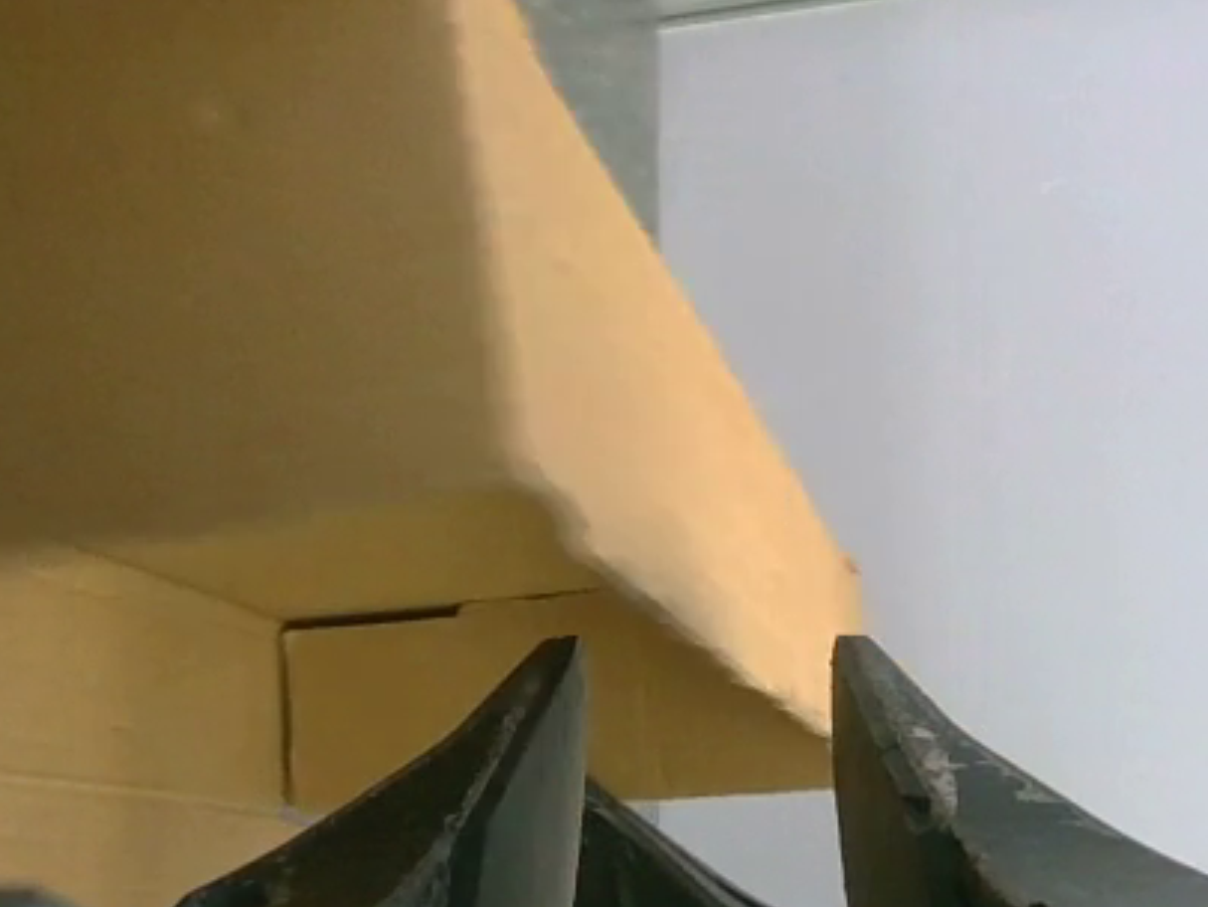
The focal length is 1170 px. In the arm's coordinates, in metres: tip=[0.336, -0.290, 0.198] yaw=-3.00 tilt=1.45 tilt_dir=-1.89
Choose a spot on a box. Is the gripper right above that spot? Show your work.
Box: at (234, 374)
Going straight down, the gripper lands: left of the image
Error right in the image ≈ -0.055 m (measured parallel to the ground, though from here the point appears right of the landing spot)
Error up in the image ≈ 0.024 m
Image right, in the arm's axes = (cos(yaw), sin(yaw)) = (cos(-3.00), sin(-3.00)) = (-0.990, -0.141)
Image up, in the arm's axes = (-sin(yaw), cos(yaw)) = (0.141, -0.990)
Move = error right · image right + error up · image up = -0.055 · (-0.990, -0.141) + 0.024 · (0.141, -0.990) = (0.058, -0.016) m
Target = tip + move = (0.336, -0.290) + (0.058, -0.016) = (0.394, -0.306) m
Length of the move = √(0.058² + (-0.016)²) = 0.060 m
Lined up (within 0.02 m)? 0.060 ≥ 0.02, so no
